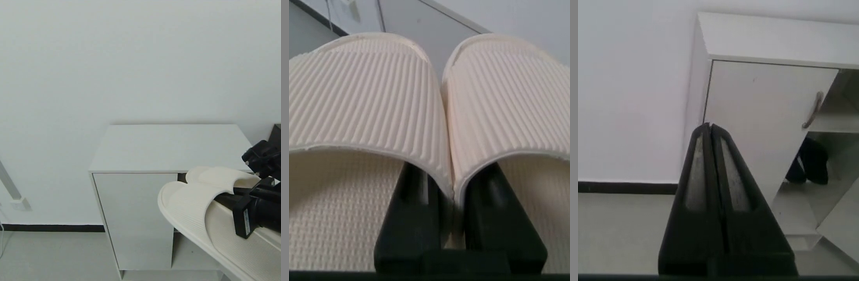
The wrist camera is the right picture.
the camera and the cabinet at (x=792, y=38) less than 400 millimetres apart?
No
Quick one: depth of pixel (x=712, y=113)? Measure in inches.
20.2 inches
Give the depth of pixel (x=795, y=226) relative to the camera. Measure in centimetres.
98.8 centimetres
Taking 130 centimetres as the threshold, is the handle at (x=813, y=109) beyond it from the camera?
No
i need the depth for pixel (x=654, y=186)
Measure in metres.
1.077 metres
